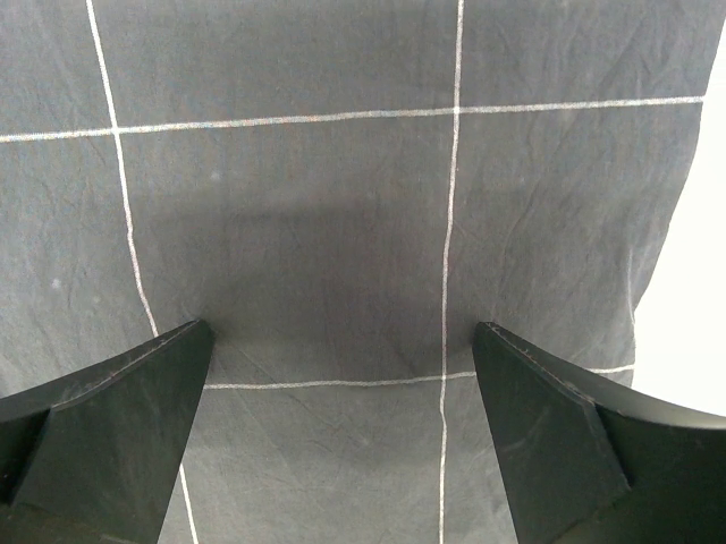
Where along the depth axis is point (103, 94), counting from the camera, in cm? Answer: Around 11.8 cm.
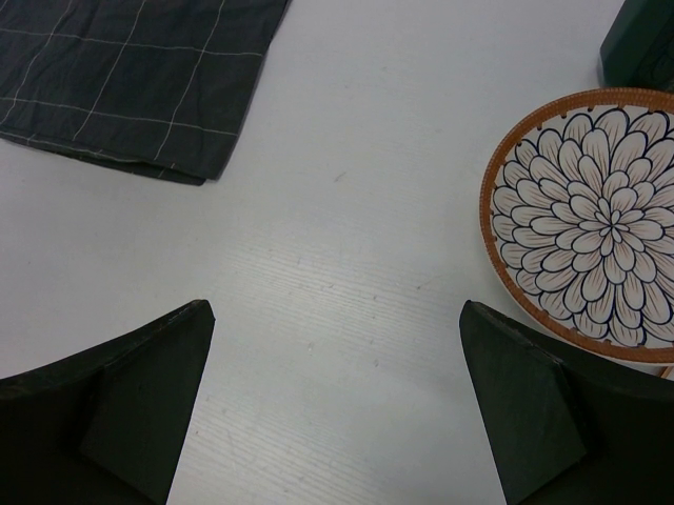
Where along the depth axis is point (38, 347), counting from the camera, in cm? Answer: Around 36.7 cm.
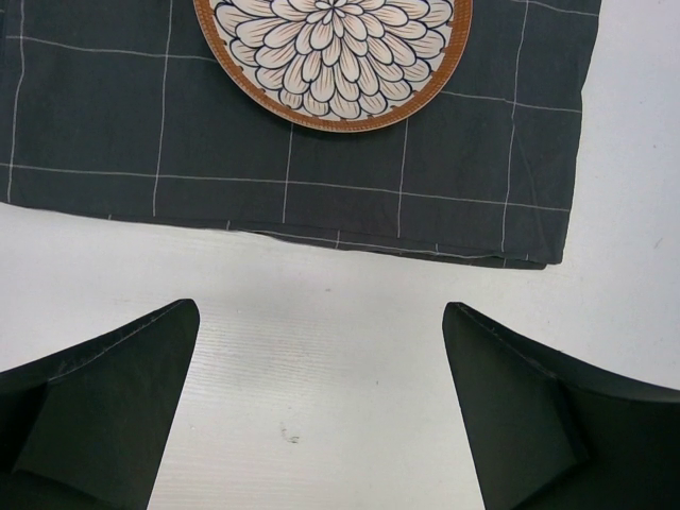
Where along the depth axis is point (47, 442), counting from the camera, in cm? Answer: Around 7.2 cm.
